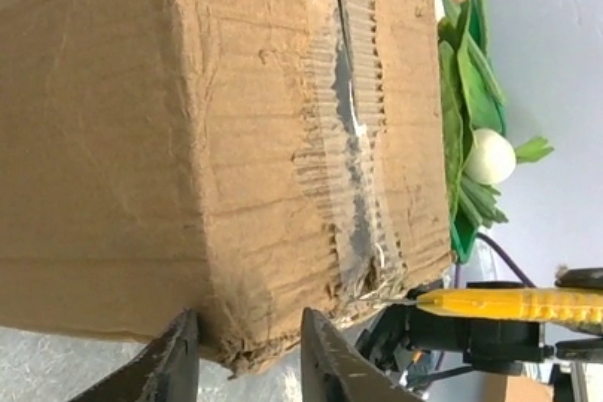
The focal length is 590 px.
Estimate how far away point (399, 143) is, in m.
0.221
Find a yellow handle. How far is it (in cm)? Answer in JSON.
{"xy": [572, 308], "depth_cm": 16.0}
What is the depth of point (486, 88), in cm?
65.3
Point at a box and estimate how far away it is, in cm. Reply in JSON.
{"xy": [173, 88], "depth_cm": 14.0}
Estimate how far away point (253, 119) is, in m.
0.156
